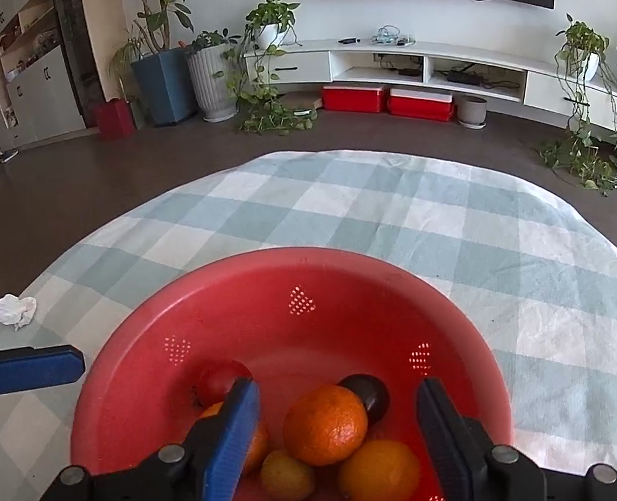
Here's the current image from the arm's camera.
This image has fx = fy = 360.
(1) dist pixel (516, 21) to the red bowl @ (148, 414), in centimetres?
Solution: 219.9 cm
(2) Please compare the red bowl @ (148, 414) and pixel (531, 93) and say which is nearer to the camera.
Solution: The red bowl @ (148, 414)
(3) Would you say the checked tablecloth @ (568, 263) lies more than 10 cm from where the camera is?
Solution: Yes
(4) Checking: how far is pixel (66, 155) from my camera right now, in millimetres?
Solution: 2561 mm
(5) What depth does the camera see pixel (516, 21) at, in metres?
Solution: 1.412 m
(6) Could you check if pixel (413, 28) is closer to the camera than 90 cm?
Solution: No
